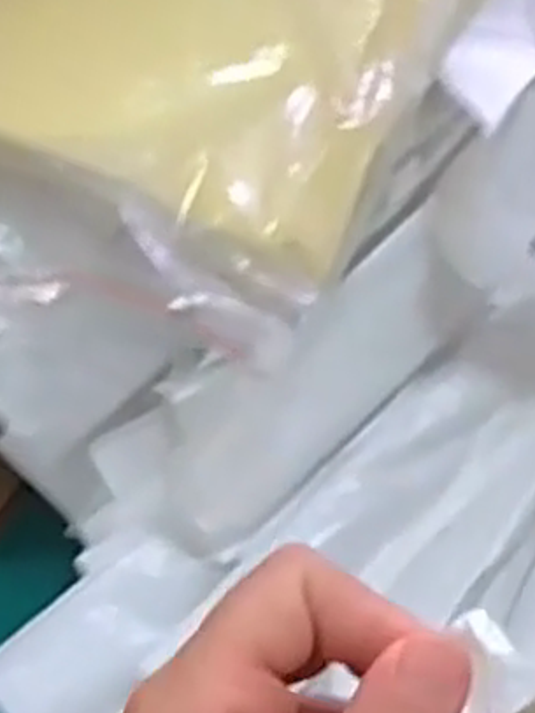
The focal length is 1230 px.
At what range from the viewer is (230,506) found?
0.509 m

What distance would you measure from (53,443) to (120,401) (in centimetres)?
3.3

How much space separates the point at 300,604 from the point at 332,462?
28.9cm

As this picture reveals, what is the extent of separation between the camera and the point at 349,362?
0.544 metres

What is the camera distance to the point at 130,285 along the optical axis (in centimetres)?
48.3

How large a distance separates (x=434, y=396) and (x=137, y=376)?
132 millimetres

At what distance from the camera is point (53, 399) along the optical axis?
521 mm

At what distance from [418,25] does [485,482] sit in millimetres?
198

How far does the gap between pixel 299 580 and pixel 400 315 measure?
1.075 feet

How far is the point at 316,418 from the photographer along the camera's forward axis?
0.532 meters

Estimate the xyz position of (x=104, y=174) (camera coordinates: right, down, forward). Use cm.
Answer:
(-6.1, -6.7, 47.3)

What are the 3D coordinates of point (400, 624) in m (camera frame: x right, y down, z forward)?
(0.027, 0.053, 0.240)

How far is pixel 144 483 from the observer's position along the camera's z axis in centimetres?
51.0

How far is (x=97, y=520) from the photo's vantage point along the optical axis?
50.9 centimetres

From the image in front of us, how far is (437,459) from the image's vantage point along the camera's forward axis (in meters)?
0.535

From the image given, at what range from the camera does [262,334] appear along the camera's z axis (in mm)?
449

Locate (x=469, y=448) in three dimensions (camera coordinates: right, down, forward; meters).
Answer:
(0.089, 0.041, 0.539)
